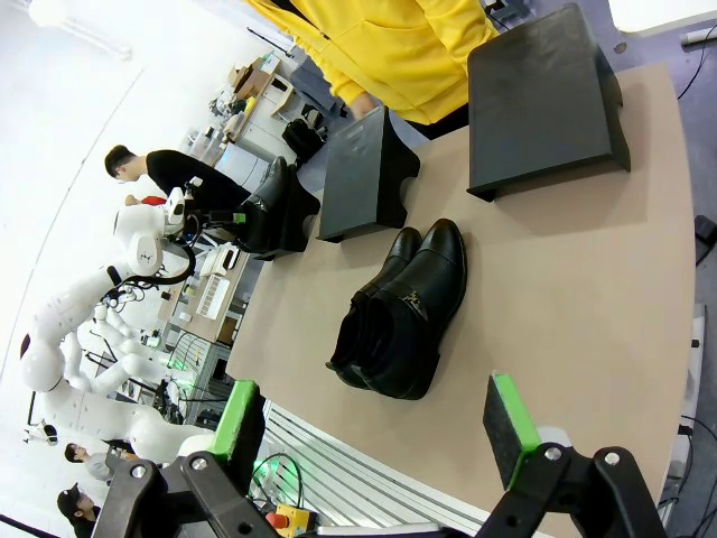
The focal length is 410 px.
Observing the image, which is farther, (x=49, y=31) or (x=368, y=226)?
(x=49, y=31)

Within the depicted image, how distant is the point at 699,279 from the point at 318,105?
3954mm

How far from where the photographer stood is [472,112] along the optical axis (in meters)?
0.545

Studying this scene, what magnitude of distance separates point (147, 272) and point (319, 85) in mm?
3584

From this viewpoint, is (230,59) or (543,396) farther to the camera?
(230,59)

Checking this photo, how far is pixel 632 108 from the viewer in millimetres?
413

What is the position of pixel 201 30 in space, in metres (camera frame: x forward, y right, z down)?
(3.816, -1.816, -2.822)

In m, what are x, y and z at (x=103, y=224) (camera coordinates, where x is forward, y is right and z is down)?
(3.655, -2.683, -0.547)

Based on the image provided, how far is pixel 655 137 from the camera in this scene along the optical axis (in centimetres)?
37.4

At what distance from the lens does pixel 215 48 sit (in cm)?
395.2

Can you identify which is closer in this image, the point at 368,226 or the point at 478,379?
the point at 478,379

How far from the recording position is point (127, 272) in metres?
0.918

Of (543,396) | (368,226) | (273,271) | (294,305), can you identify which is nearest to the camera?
(543,396)

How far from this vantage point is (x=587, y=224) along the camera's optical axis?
0.425 metres

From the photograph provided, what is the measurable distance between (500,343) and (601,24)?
2.331 meters

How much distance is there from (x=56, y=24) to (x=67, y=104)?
99.4 cm

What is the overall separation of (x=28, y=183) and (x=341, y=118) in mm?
3496

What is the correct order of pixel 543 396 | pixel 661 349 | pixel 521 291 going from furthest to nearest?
1. pixel 521 291
2. pixel 543 396
3. pixel 661 349

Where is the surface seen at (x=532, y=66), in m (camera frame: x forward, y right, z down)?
(0.453, 0.229, -0.277)

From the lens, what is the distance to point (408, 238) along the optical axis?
0.648 m

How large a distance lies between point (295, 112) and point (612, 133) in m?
4.175

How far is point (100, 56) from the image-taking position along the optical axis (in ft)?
10.963

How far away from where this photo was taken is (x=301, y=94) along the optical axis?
4.053m
